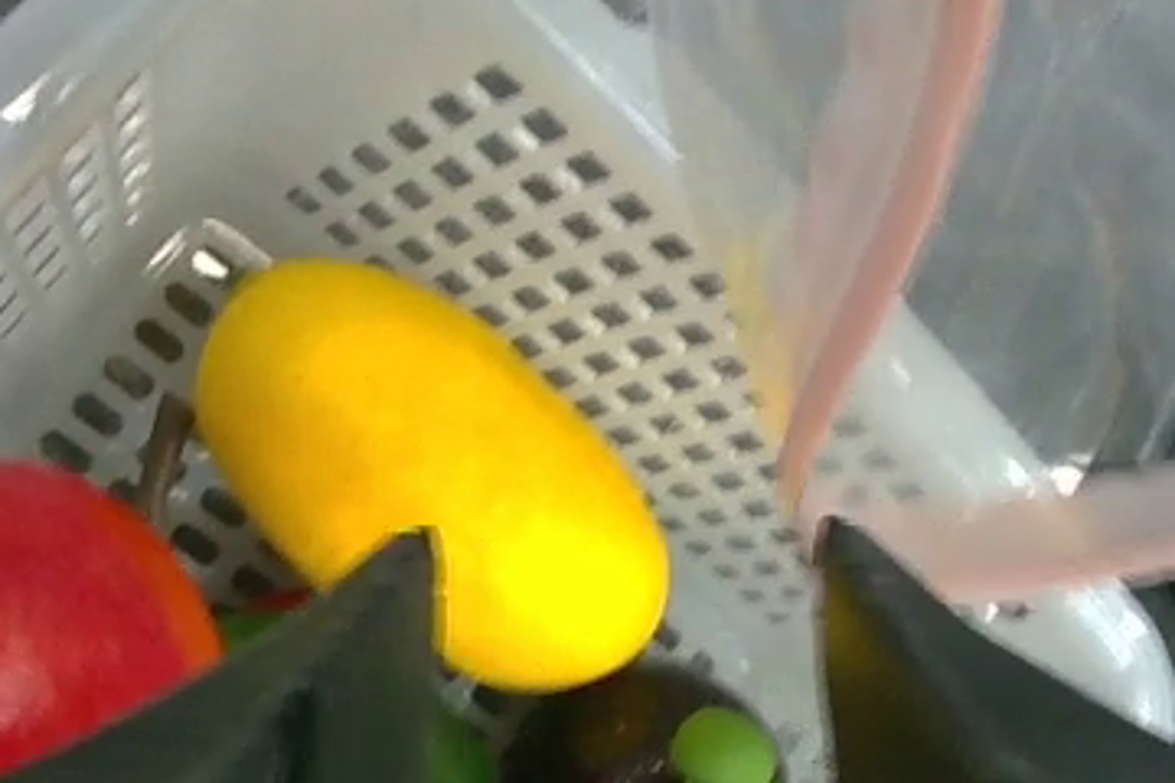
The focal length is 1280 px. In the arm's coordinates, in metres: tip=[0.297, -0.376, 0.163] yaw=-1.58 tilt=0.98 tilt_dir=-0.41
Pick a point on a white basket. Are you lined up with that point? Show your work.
White basket: at (311, 50)
Going straight down, the gripper lands at: (394, 506)
Error right in the image: about -0.017 m
Error up in the image: about 0.074 m
Image right, in the arm's axes = (cos(yaw), sin(yaw)) = (cos(-1.58), sin(-1.58)) = (-0.009, -1.000)
Image up, in the arm's axes = (-sin(yaw), cos(yaw)) = (1.000, -0.009)
Move = error right * image right + error up * image up = -0.017 * (-0.009, -1.000) + 0.074 * (1.000, -0.009) = (0.074, 0.016) m
Target = tip + move = (0.297, -0.376) + (0.074, 0.016) = (0.371, -0.360) m
Length of the move = sqrt(0.074^2 + 0.016^2) = 0.076 m
Lined up (within 0.02 m)? 0.076 >= 0.02, so no
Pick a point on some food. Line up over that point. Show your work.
Food: at (370, 412)
Going straight down, the gripper lands at: (394, 506)
Error right in the image: about -0.004 m
Error up in the image: about 0.016 m
Image right, in the arm's axes = (cos(yaw), sin(yaw)) = (cos(-1.58), sin(-1.58)) = (-0.009, -1.000)
Image up, in the arm's axes = (-sin(yaw), cos(yaw)) = (1.000, -0.009)
Move = error right * image right + error up * image up = -0.004 * (-0.009, -1.000) + 0.016 * (1.000, -0.009) = (0.016, 0.004) m
Target = tip + move = (0.297, -0.376) + (0.016, 0.004) = (0.313, -0.372) m
Length of the move = sqrt(0.016^2 + 0.004^2) = 0.016 m
Lined up to begin with (within 0.02 m)? 0.016 < 0.02, so yes
